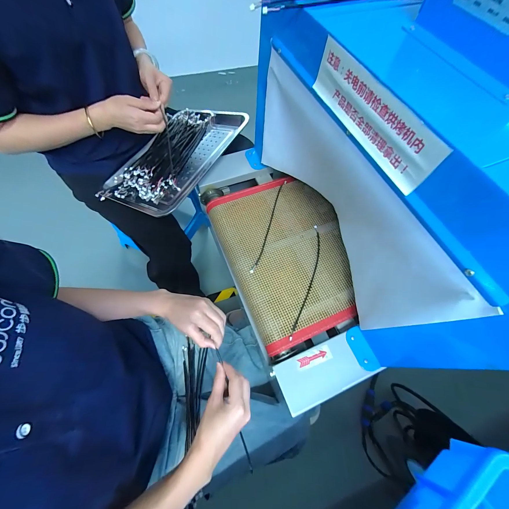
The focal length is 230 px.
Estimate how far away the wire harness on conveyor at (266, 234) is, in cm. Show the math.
Edges: (284, 182), (252, 273)
Real span ≈ 24.1 cm
Span in the image = √((284 - 252)² + (273 - 182)²) = 96 px
Distance = focal length × real span / span in the image = 230 × 24.1 / 96 = 57.7 cm
